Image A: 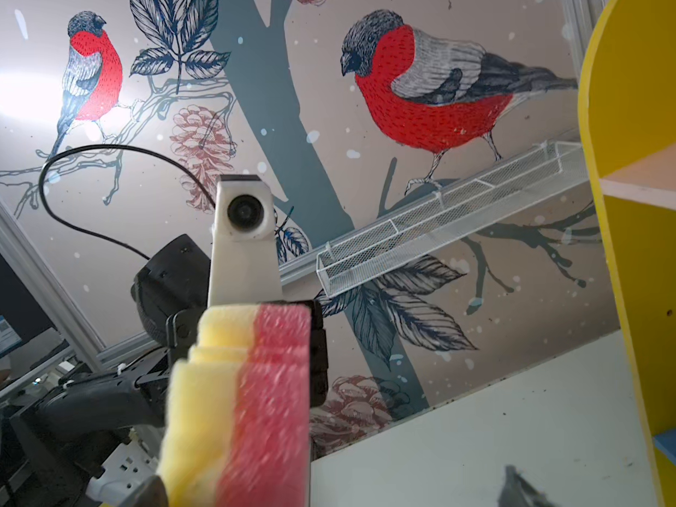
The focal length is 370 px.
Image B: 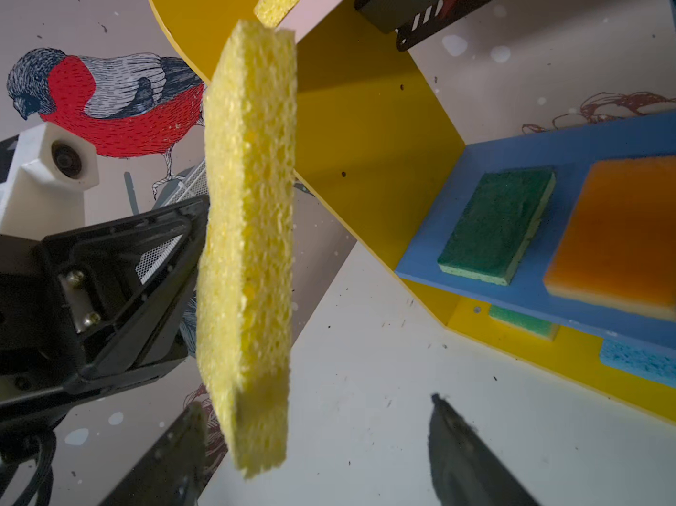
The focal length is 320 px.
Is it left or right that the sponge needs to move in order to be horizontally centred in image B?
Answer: left
